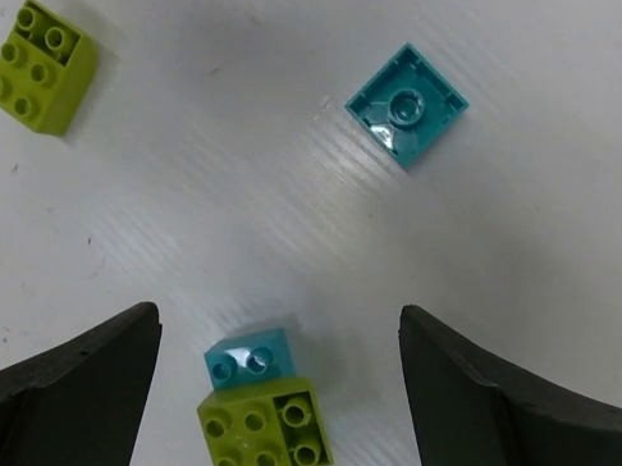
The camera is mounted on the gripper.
Input: Seen from the camera, in which direction would pushing the yellow-green lego near (39, 81) sideways first bring it nearer to the green brick near (264, 430): right or left?
Output: Right.
Input: Turn the picture upside down. Is the yellow-green lego near (39, 81) now to the right or left of the green brick near (264, 430)?
Output: Right.
